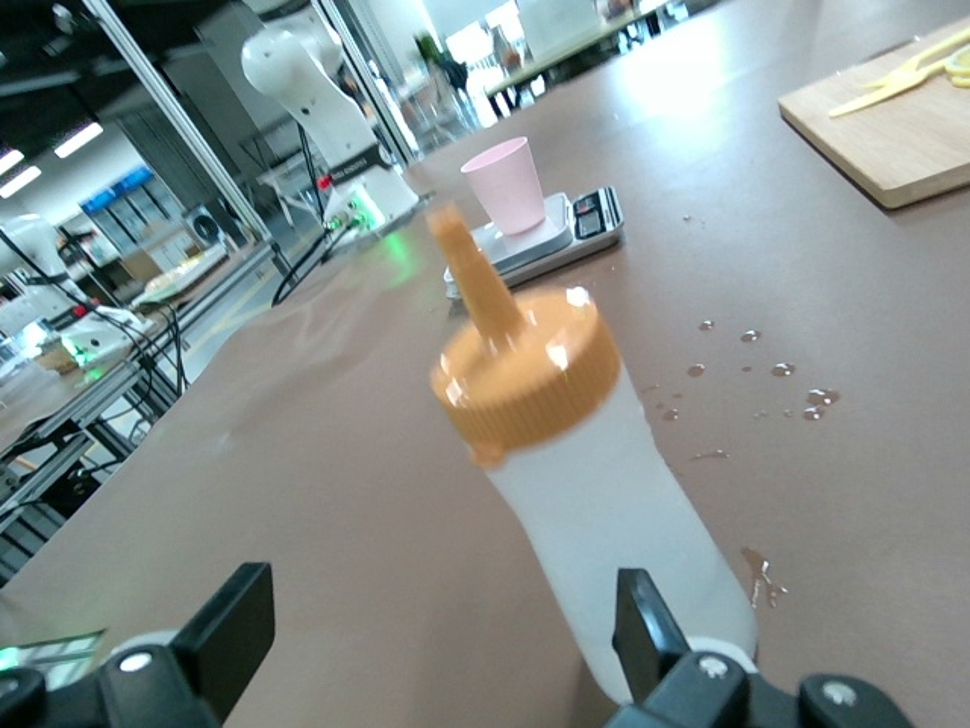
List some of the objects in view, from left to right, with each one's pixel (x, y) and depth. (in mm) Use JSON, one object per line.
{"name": "pink cup", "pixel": [503, 179], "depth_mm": 600}
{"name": "squeeze bottle with orange cap", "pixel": [538, 389], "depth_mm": 147}
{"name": "digital kitchen scale", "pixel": [591, 223], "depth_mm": 616}
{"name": "wooden cutting board", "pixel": [908, 147], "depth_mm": 444}

